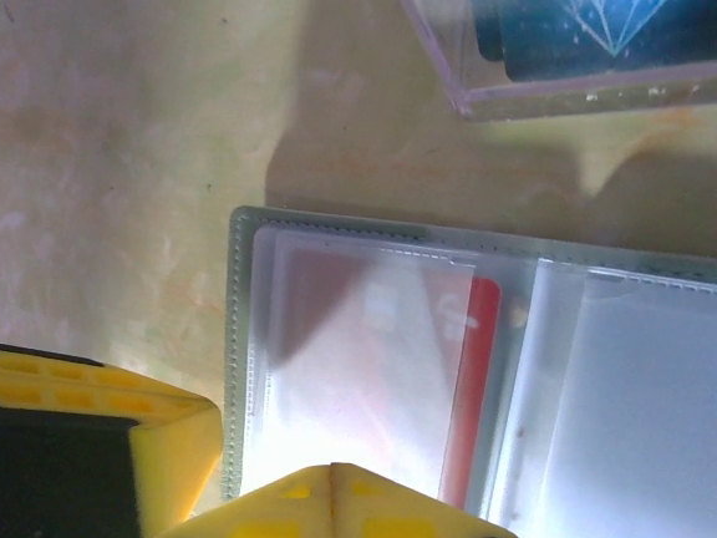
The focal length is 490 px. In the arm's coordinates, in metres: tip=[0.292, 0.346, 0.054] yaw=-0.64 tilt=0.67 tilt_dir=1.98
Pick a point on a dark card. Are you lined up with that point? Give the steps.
Dark card: pixel (593, 25)
Where the gripper would land if it went straight down: (401, 436)
Gap right in the image ~ 0.039 m
Gap up in the image ~ 0.081 m
Image right, in the arm's axes = (cos(yaw), sin(yaw)) = (cos(-0.64), sin(-0.64)) = (0.802, -0.597)
Image up, in the arm's axes = (-sin(yaw), cos(yaw)) = (0.597, 0.802)
Move = gap right * image right + gap up * image up = 0.039 * (0.802, -0.597) + 0.081 * (0.597, 0.802) = (0.080, 0.042) m
Goal = tip + move = (0.292, 0.346) + (0.080, 0.042) = (0.372, 0.388) m
Distance to move = sqrt(0.080**2 + 0.042**2) = 0.090 m
Lined up (within 0.02 m)? 0.090 >= 0.02, so no
